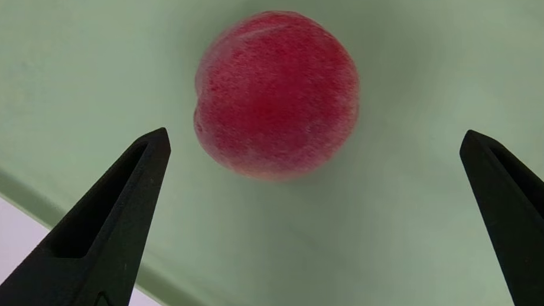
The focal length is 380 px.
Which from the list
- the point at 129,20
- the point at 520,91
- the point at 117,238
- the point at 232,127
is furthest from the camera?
the point at 129,20

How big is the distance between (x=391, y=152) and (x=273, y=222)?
0.247 feet

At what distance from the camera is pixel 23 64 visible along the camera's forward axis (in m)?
0.226

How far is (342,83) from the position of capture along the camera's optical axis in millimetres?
148

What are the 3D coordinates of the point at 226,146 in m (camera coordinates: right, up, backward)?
(-0.018, 0.002, -0.150)

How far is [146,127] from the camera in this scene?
8.68 inches

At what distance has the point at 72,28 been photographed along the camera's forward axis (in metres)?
0.219

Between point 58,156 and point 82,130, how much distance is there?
0.074ft

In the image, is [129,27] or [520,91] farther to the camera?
[129,27]

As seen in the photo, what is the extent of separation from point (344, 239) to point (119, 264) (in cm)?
15.1

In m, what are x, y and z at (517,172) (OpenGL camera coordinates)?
(0.062, -0.005, -0.095)

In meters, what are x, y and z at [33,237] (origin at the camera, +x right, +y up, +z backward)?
(-0.150, -0.053, -0.241)

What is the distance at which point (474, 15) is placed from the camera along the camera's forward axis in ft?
0.621

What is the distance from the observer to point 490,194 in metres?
0.100

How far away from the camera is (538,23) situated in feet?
0.609

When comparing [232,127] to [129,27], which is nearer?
[232,127]

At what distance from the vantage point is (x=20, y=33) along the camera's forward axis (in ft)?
0.733

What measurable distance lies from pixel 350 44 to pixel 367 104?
33 mm

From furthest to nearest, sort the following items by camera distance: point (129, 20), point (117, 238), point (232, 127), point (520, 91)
point (129, 20) > point (520, 91) > point (232, 127) > point (117, 238)

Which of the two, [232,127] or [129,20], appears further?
[129,20]

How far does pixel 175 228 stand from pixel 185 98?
0.076m

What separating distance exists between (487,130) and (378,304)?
0.367 ft

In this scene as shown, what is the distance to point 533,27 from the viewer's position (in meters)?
0.186
